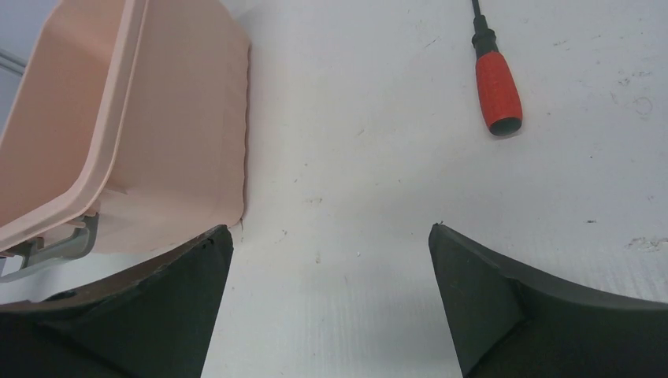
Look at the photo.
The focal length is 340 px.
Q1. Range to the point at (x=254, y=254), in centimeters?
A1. 29.8 centimeters

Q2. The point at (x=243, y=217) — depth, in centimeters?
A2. 31.9 centimeters

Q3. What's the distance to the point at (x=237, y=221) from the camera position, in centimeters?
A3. 31.6 centimeters

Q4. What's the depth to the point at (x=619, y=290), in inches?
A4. 6.5 inches

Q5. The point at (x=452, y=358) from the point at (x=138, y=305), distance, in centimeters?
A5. 17.5 centimeters

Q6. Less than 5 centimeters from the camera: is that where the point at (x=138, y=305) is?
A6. nope

